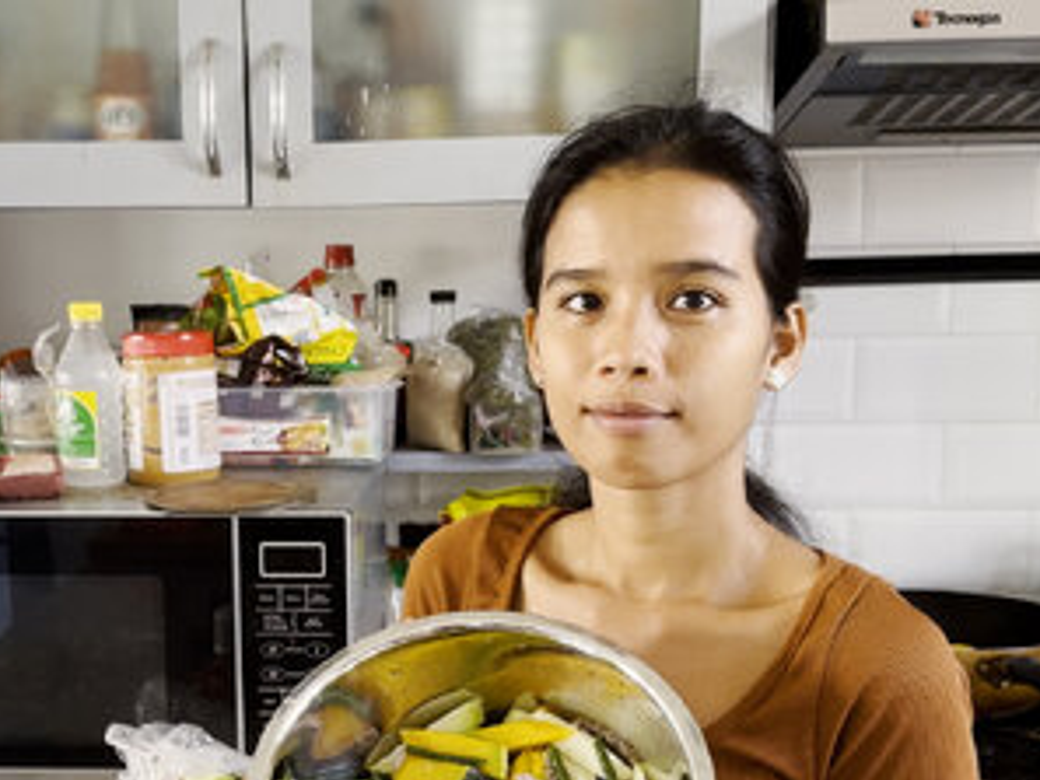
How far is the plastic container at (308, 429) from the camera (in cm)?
169.3
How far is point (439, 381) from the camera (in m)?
1.827
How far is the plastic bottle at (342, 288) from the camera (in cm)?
182.4
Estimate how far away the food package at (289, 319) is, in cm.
168.8
